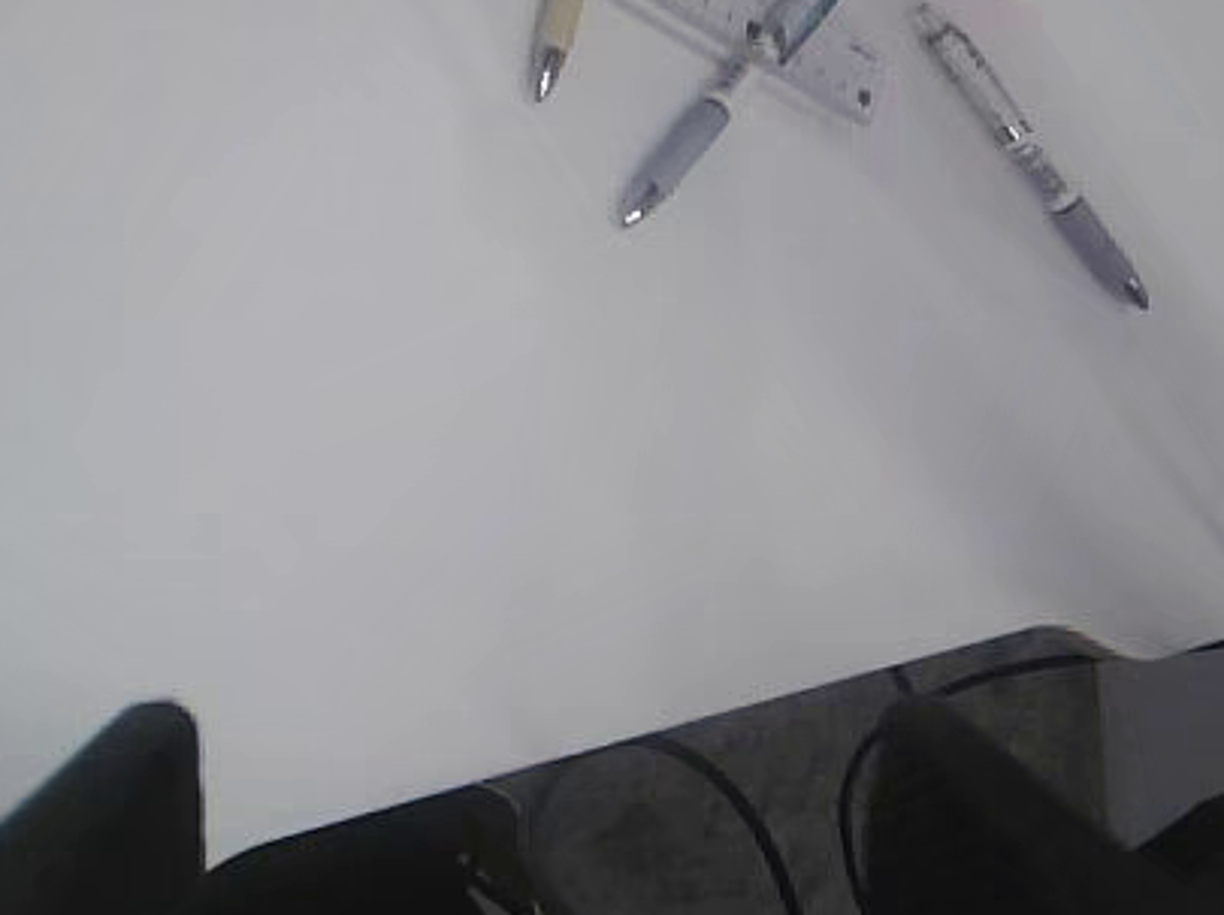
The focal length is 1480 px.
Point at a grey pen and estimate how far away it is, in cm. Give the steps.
Pixel: (1071, 215)
Endpoints: (921, 3), (1137, 305)
Size in pixels = √((1137 − 921)² + (305 − 3)²) = 371 px
Physical size ≈ 15.0 cm
Depth = focal length × physical size ÷ size in pixels = 1480 × 15.0 ÷ 371 = 59.8 cm
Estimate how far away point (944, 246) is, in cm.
55.6
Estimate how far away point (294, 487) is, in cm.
41.5
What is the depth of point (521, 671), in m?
0.446
